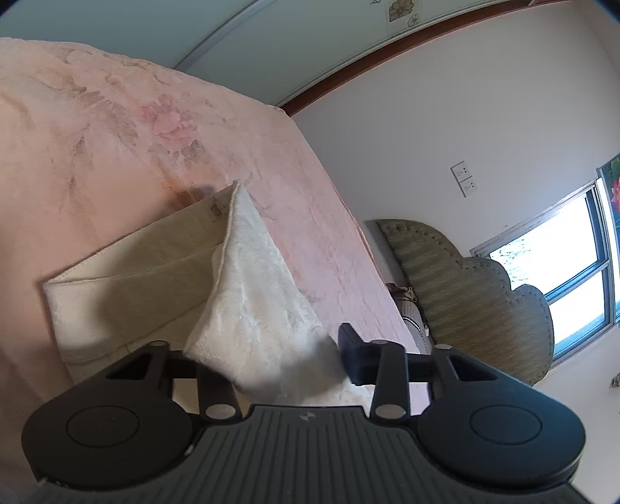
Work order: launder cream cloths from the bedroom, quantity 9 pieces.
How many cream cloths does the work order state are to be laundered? The work order states that 9 pieces are to be laundered.
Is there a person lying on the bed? No, there is not.
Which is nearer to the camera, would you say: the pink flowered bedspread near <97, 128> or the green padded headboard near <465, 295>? the pink flowered bedspread
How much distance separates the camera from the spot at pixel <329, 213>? 0.533 meters
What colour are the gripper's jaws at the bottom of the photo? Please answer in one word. Black
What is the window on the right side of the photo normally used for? It is normally used to let daylight and fresh air into a room.
